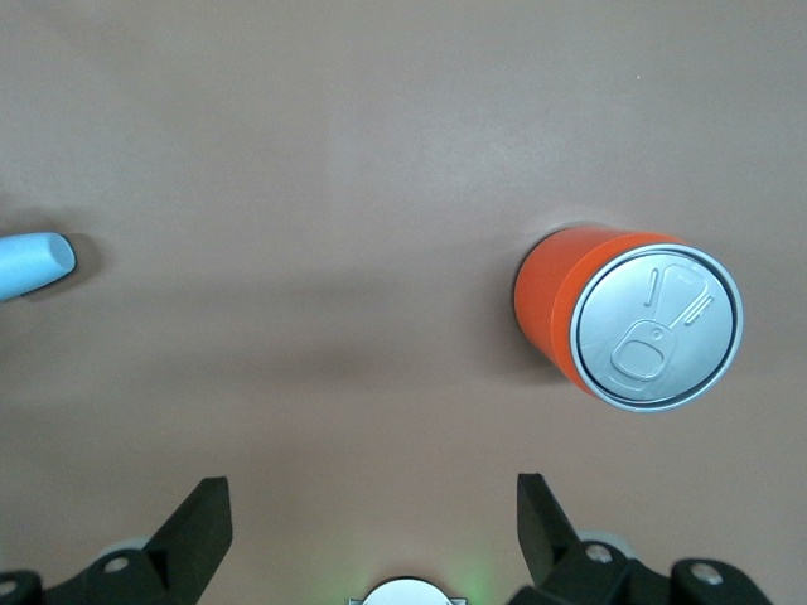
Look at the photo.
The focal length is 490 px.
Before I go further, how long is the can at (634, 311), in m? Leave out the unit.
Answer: 0.246
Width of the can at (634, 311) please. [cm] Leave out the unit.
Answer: 16.7
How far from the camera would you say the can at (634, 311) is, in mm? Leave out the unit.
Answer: 458
